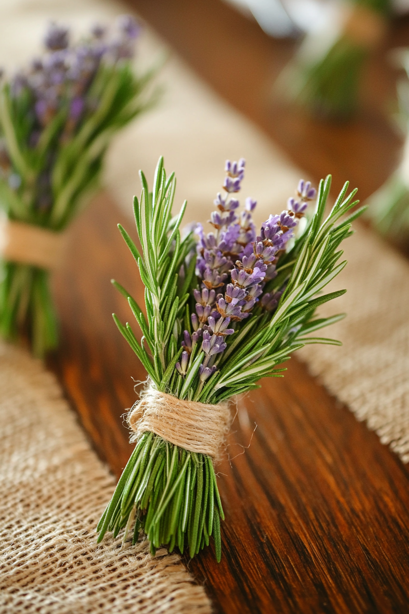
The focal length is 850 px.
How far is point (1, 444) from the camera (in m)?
0.403
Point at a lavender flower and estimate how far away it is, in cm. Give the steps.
Location: (237, 265)
Edges: (200, 378), (244, 160)
Size in pixels = sqrt((244 - 200)^2 + (378 - 160)^2) = 222 px
Real size ≈ 8.8 cm
Distance = focal length * real size / size in pixels = 850 * 8.8 / 222 = 33.7 cm
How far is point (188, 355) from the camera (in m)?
0.338
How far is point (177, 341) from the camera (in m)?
0.346
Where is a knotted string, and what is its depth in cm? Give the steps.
Location: (182, 421)
Edges: (132, 409), (228, 432)
Size in pixels = sqrt((228 - 132)^2 + (432 - 409)^2) = 99 px
Real size ≈ 3.9 cm
Distance = focal length * real size / size in pixels = 850 * 3.9 / 99 = 33.5 cm
